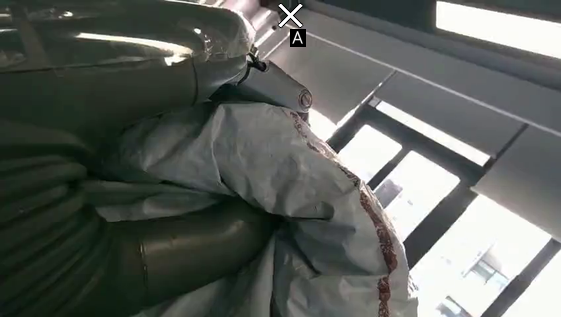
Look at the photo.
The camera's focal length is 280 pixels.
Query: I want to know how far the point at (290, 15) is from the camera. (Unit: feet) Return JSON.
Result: {"estimate_ft": 12.3}
